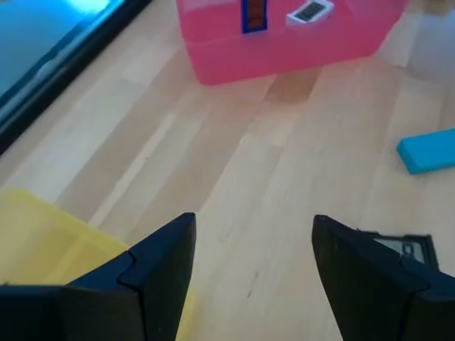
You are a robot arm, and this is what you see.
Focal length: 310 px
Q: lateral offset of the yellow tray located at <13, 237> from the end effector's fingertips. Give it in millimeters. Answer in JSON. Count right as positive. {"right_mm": -199}
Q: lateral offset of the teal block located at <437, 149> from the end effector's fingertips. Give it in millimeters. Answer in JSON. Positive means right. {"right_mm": 196}
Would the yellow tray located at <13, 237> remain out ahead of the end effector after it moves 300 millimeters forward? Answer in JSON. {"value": false}
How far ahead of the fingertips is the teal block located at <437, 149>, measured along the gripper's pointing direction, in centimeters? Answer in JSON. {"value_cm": 19.0}
